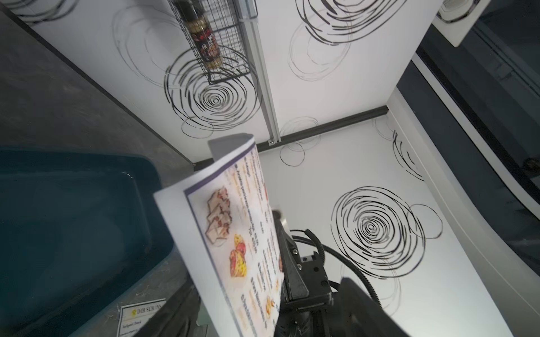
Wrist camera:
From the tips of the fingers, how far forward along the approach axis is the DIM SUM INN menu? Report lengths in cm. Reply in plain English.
Around 1.5cm to go.
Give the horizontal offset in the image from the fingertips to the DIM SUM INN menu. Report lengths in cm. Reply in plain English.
Maybe 1.2cm to the left.
